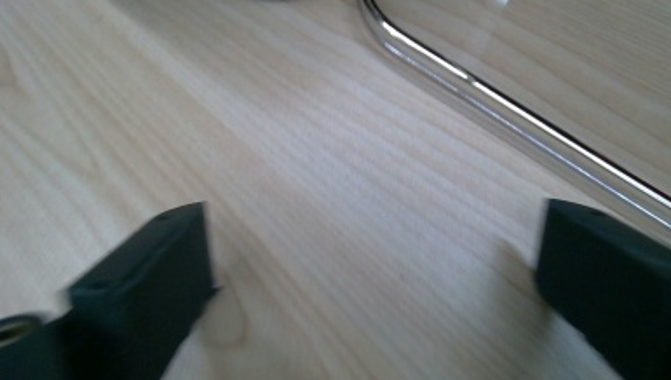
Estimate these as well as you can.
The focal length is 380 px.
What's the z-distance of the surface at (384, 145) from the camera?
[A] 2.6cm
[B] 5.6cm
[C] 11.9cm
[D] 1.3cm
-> [C]
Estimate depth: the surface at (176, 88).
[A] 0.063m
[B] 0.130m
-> [B]
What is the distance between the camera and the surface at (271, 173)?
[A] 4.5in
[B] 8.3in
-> [A]
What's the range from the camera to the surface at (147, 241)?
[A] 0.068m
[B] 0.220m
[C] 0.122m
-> [A]
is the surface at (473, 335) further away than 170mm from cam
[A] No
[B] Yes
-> [A]
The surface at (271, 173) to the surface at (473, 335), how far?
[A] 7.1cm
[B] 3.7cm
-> [A]
